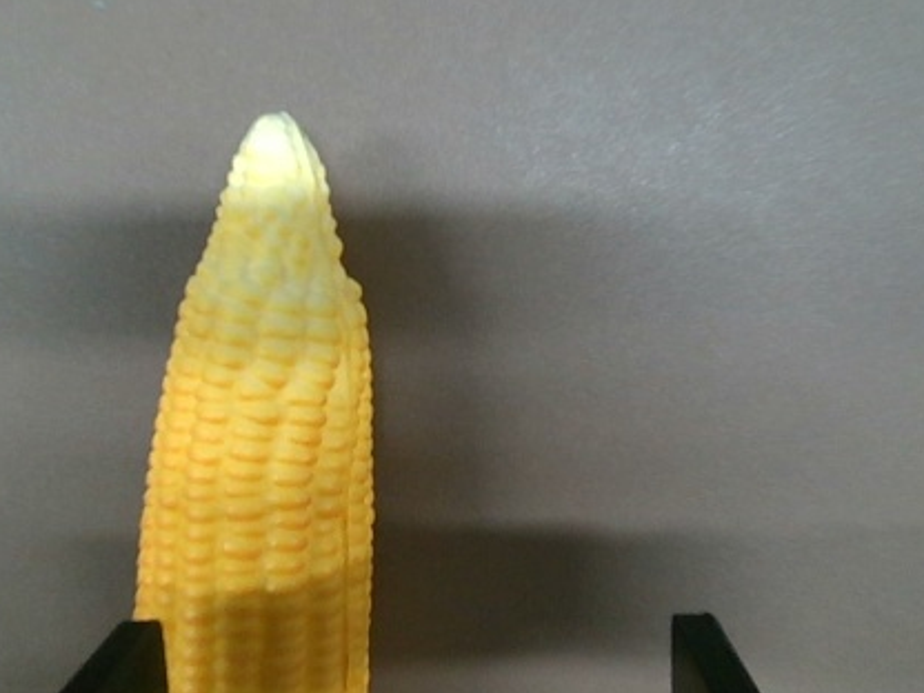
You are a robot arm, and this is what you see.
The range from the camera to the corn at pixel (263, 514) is 15.8 cm.
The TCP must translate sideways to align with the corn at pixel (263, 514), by 2.9 cm left.
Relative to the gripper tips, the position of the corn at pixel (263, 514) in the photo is higher.
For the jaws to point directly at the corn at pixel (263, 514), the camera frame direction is up.
